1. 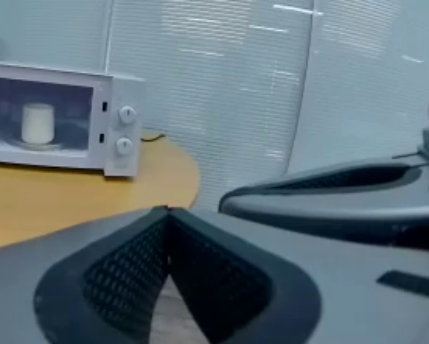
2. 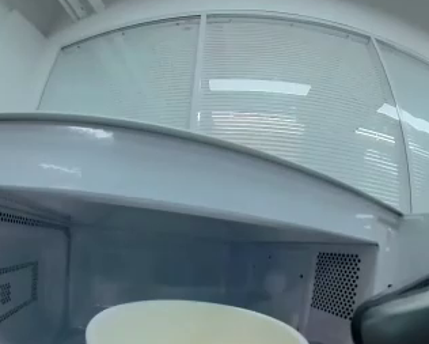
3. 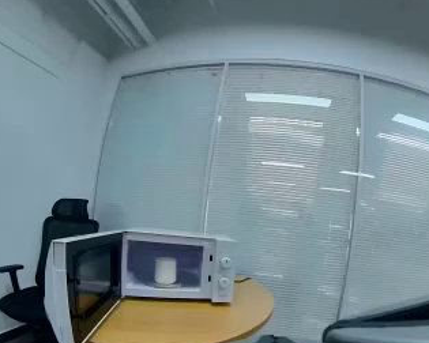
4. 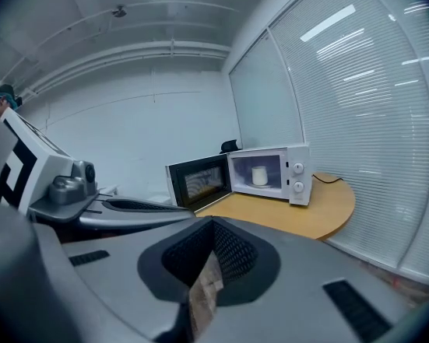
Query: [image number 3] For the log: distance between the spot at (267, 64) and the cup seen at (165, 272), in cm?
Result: They're about 174.7 centimeters apart.
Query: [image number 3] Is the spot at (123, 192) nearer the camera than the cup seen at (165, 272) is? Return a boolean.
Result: False
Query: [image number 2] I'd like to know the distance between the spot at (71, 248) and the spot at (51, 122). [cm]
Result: I'd say 28.3 centimeters.
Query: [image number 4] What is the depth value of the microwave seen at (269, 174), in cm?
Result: 62.1 centimeters from the camera.
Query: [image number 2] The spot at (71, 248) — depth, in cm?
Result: The camera is 26.3 centimeters from the spot at (71, 248).
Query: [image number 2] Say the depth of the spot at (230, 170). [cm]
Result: It's 9.6 centimeters away.
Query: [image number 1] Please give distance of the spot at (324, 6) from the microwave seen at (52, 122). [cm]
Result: Roughly 137.5 centimeters in a straight line.
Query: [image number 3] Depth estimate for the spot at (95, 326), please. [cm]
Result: The camera is 45.8 centimeters from the spot at (95, 326).
